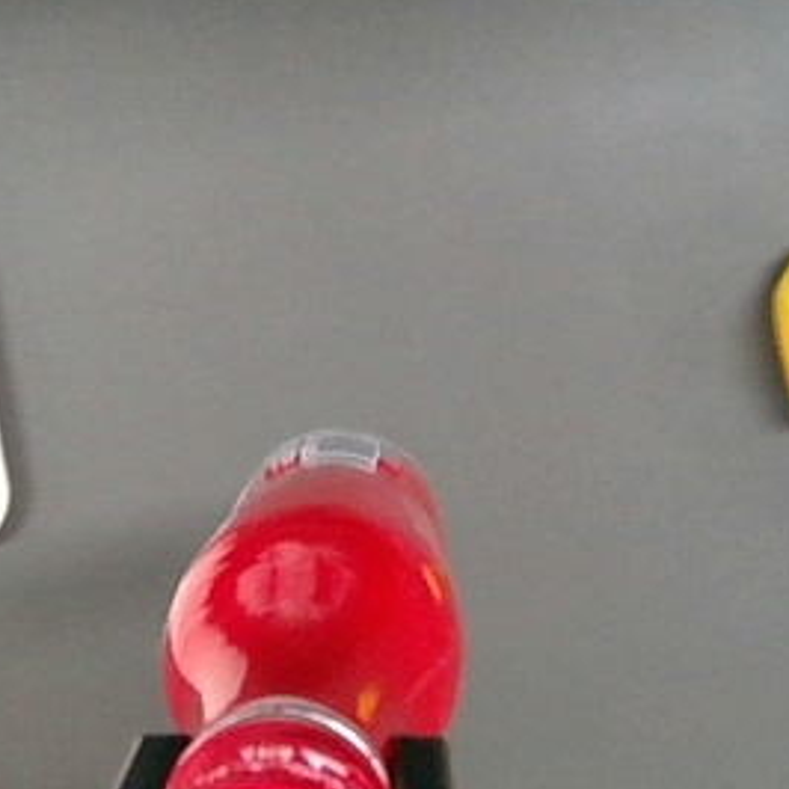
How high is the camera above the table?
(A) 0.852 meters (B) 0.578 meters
B
